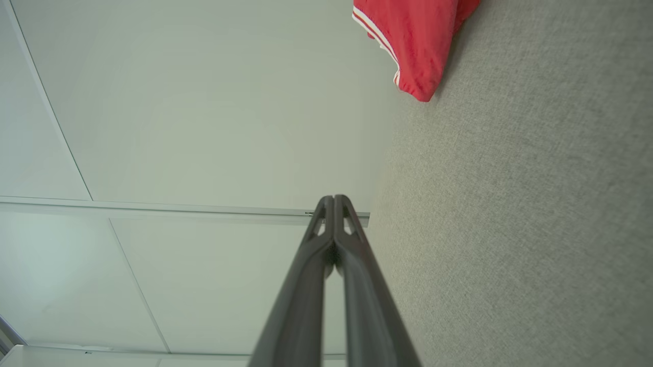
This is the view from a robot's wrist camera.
Input: Estimate depth: the garment near (416, 41). Give it in cm. Digits only.
Output: 20.3
Input: What is the depth value of the point at (512, 292)? Give it in cm. Digits only.
Output: 14.2
Input: Can you tell how far the point at (397, 38) is from the camera? Give it in cm. Digits only.
Output: 21.9
Input: Estimate the distance between the camera and the point at (575, 35). Give it in cm. Digits only.
Output: 10.9
Input: Measure the straight-line distance from the garment near (416, 41) to the point at (512, 292). Give it in cm. Digits only.
Output: 19.3
Input: camera to the point at (601, 156) distance pls
Give it in cm. Digits only.
Output: 10.1
Input: Depth to the point at (535, 326), please. Give it in cm. Digits only.
Output: 13.0
